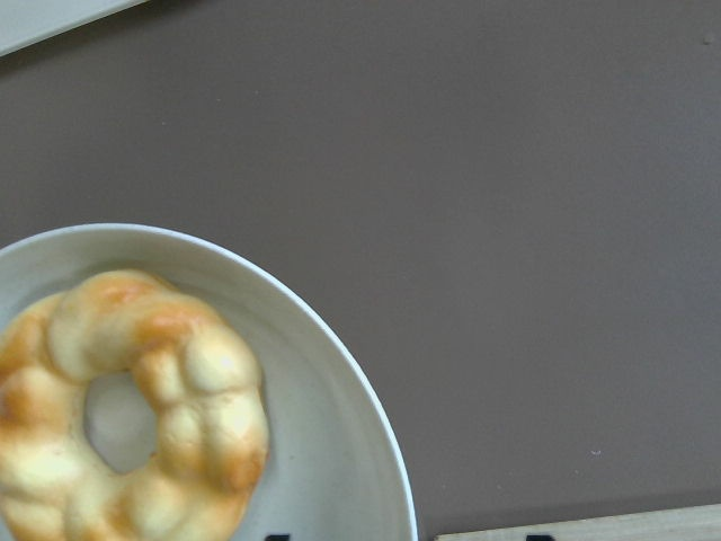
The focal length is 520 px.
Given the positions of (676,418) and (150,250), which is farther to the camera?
(676,418)

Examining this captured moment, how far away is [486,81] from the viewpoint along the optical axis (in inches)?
12.30

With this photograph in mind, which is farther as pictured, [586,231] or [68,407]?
[586,231]

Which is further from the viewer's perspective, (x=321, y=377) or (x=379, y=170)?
(x=379, y=170)

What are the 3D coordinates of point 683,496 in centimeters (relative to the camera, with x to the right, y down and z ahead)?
(19.3, 13.7, 31.1)

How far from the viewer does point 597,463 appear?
32.0 cm

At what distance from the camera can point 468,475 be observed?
336 mm

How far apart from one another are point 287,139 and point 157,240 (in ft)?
0.55

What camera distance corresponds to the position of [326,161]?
0.33m

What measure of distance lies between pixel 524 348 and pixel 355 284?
11.3cm

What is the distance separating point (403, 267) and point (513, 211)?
75 millimetres

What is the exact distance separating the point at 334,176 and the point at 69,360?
7.54 inches

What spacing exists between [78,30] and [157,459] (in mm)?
308

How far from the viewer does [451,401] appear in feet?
1.09

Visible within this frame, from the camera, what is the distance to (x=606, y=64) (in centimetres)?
30.0

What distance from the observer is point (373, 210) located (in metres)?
0.33

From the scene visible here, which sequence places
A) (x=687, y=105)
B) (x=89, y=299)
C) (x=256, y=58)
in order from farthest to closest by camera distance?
(x=256, y=58), (x=687, y=105), (x=89, y=299)

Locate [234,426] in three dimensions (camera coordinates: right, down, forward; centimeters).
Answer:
(-4.6, 5.7, 18.8)

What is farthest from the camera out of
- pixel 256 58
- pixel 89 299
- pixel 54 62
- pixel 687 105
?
pixel 54 62

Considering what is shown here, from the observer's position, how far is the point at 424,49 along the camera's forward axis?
0.32 m

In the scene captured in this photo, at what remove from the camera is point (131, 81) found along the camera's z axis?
13.91 inches

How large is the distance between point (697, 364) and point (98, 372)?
31.6 centimetres

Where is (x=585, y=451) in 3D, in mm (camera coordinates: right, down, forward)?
(138, 113, 321)
